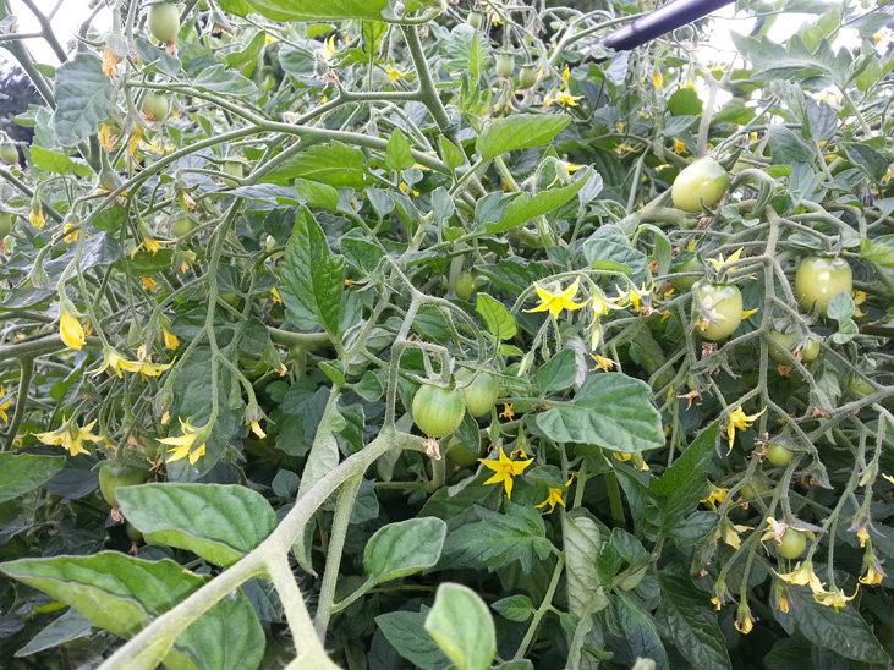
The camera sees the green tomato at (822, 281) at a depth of 30 cm.
